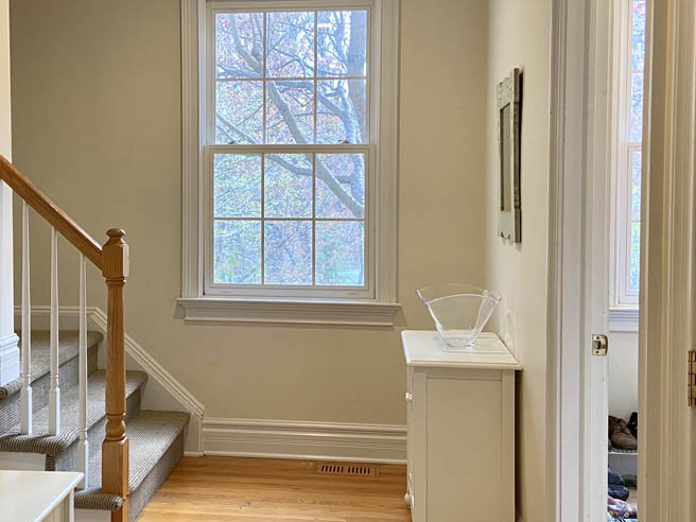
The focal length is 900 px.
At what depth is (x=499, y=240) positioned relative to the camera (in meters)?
3.91

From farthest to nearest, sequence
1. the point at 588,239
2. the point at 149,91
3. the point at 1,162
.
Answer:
the point at 149,91
the point at 1,162
the point at 588,239

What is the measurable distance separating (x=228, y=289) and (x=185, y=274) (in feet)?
0.77

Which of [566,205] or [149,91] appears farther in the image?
[149,91]

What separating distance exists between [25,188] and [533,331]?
1.85 m

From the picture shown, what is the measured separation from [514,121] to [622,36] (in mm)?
1146

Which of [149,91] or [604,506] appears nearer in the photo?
[604,506]

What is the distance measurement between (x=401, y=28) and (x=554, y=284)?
7.08 ft

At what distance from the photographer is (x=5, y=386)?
3.21 m

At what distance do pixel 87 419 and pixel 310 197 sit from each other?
5.49 ft

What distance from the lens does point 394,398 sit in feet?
14.8

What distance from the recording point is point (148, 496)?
12.3 feet

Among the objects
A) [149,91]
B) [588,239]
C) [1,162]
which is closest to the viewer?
[588,239]

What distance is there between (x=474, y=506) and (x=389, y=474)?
3.58 feet

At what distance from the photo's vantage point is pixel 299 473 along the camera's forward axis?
14.0ft

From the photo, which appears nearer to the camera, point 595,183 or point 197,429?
point 595,183

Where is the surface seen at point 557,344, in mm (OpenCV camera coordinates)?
(583, 234, 2594)

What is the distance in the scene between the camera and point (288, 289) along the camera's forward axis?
453 centimetres

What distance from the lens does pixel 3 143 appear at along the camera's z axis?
3.27m

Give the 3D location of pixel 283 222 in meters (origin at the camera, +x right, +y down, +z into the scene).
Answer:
(-0.32, -0.19, 4.52)

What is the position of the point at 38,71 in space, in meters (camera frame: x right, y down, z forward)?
(-1.56, -0.96, 4.45)

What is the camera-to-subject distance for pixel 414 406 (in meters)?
3.26

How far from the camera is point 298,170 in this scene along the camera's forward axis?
452cm
